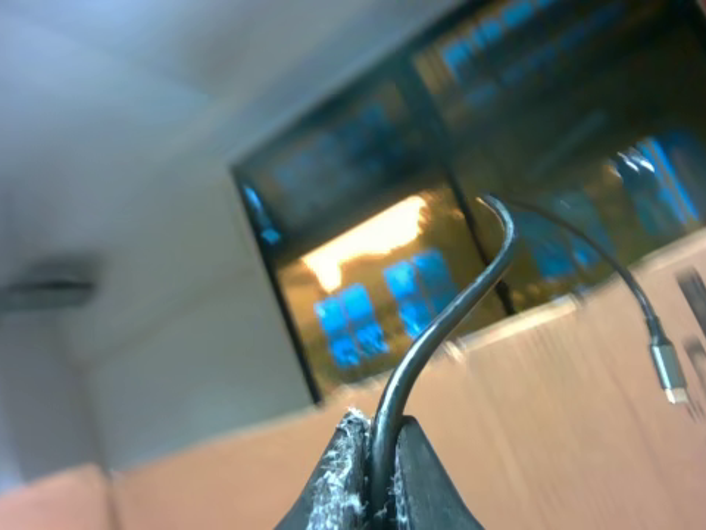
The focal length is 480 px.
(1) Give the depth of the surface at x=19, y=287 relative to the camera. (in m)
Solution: About 3.51 metres.
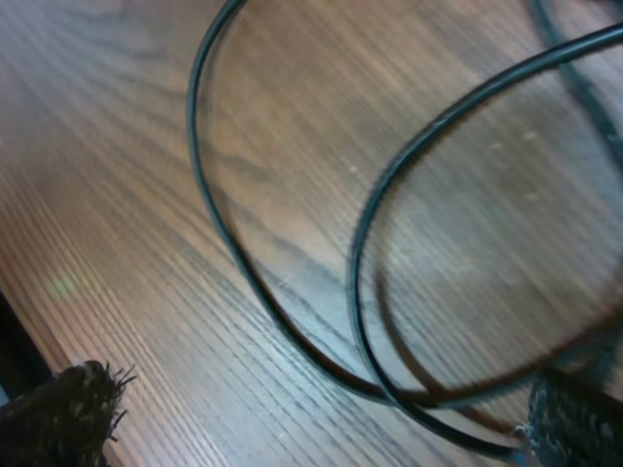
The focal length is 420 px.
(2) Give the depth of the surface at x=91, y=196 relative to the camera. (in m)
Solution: About 0.23 metres.
